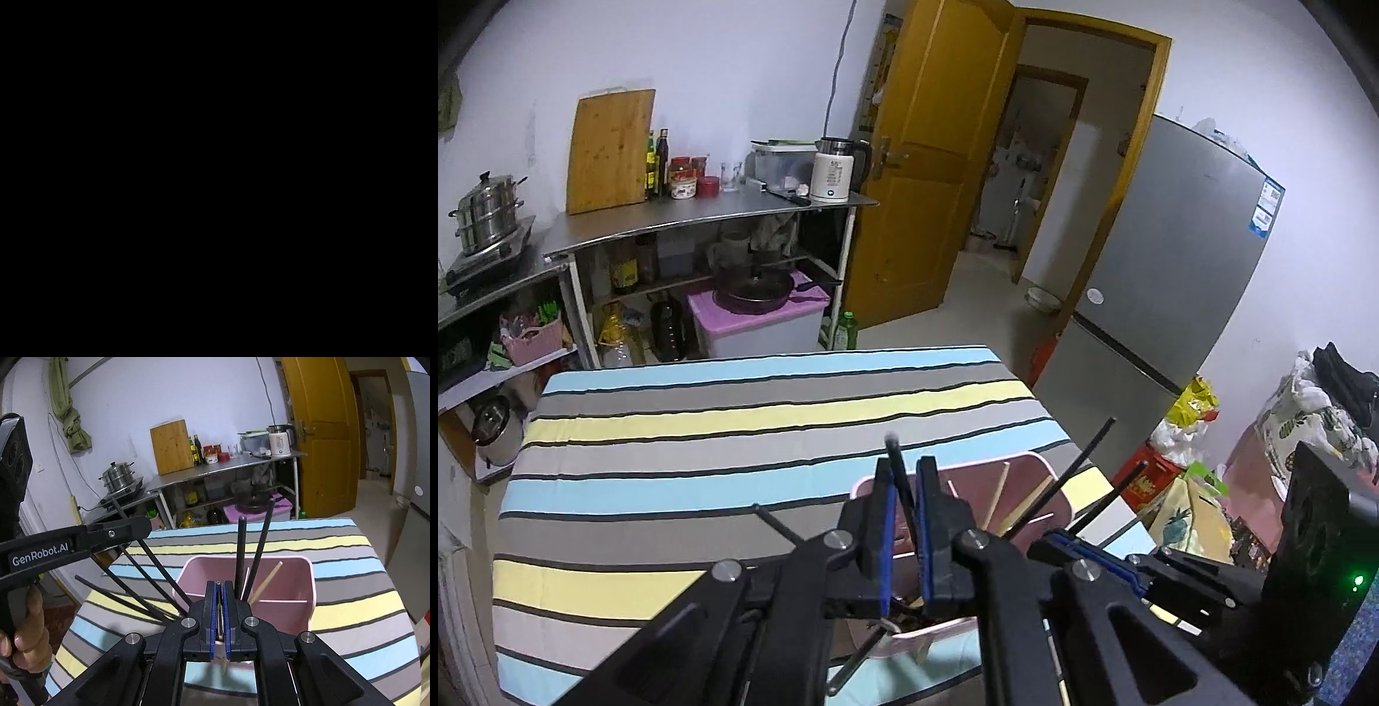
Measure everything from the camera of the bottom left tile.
Question: Compare the surface at [171, 640] with the surface at [181, 567]: which one is closer to the camera?
Answer: the surface at [171, 640]

Question: How far away from the viewer does the surface at [80, 497] sit in mm?
Answer: 1228 millimetres

Question: I'd like to know which is nearer the camera: the surface at [333, 442] or the surface at [339, 634].
Answer: the surface at [339, 634]

Question: What is the depth value of the surface at [293, 492] in mm?
Answer: 1377 millimetres

Question: If I drew a straight line from the surface at [210, 639] to the surface at [181, 567], how long would it be in mm?
Answer: 368 millimetres

Question: Does the gap between the lens and the surface at [210, 639] exceed 50 millimetres? Answer yes or no.
Answer: yes

